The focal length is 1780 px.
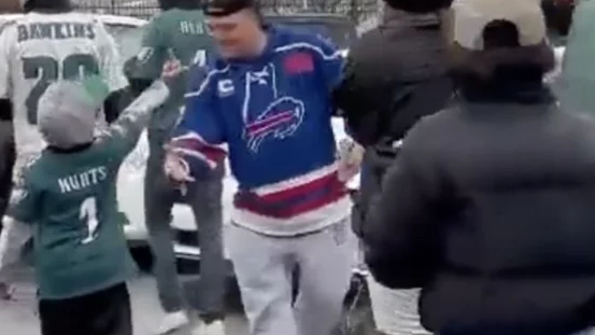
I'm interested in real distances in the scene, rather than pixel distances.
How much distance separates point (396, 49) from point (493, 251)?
1.96m

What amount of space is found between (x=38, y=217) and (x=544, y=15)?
242 centimetres

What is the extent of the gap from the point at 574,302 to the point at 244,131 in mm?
2291

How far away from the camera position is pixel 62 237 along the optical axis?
6174 mm

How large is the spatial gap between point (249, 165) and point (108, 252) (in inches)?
23.0

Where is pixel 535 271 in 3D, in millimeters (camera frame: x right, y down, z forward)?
(536, 235, 4013)

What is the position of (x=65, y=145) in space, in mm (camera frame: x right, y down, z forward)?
(-795, -74, 6080)

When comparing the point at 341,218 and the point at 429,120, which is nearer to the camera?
the point at 429,120

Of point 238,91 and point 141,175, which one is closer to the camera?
point 238,91

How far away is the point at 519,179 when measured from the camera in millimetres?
4001

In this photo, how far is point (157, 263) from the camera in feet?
27.9

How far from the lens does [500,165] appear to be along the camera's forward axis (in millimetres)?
4001

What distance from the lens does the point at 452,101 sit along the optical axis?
4.73m

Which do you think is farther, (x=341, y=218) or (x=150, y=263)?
(x=150, y=263)

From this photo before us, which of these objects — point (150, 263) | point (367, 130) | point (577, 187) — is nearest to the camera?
point (577, 187)

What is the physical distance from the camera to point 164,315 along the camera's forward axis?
29.0ft

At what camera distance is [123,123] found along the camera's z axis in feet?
21.1

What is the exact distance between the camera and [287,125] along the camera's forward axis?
241 inches

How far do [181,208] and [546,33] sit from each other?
18.4 ft

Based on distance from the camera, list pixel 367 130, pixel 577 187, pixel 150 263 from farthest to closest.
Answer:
pixel 150 263, pixel 367 130, pixel 577 187

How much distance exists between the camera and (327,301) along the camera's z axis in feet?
20.8

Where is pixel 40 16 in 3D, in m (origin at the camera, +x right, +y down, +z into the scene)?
(-1.08, -0.63, 7.48)

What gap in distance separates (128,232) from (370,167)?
4.07m
